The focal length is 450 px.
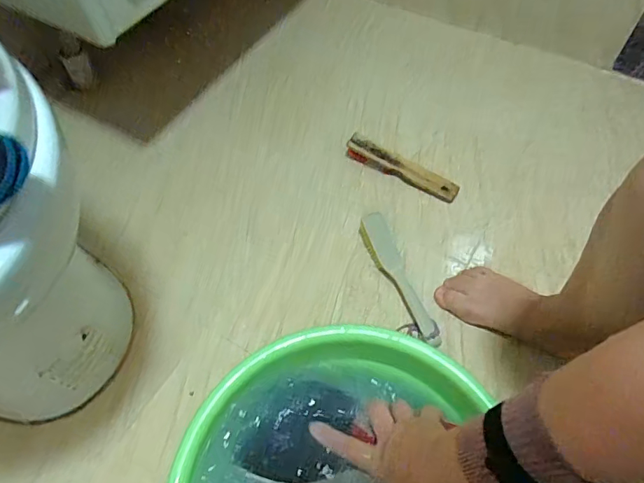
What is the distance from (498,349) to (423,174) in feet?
1.047

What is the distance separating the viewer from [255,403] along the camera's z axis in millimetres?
509

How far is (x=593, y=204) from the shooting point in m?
0.788

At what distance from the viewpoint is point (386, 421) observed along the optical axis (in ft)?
1.571

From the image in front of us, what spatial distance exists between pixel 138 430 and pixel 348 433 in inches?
12.42

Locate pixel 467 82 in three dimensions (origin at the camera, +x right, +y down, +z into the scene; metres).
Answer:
(0.314, -0.345, 0.975)

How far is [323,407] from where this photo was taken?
505 mm

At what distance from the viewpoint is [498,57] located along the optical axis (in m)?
0.947

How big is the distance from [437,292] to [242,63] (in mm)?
636

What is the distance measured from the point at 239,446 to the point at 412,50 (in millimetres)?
832

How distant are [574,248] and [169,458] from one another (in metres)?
0.695

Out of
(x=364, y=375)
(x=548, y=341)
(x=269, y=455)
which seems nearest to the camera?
(x=269, y=455)

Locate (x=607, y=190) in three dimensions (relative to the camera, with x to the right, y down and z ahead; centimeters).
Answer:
(52.1, -9.4, 82.1)

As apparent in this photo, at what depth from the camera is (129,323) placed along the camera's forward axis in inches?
26.85

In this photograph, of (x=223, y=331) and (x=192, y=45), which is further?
(x=192, y=45)

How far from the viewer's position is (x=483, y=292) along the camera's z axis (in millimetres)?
661

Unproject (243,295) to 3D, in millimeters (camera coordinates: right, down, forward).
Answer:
(-121, 84, 696)

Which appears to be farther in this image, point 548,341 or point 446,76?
point 446,76

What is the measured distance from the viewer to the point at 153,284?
70.7 centimetres

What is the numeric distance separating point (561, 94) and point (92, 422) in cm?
101.7

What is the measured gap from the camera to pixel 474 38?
3.096ft

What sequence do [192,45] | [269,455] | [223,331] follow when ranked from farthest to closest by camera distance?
[192,45] > [223,331] > [269,455]
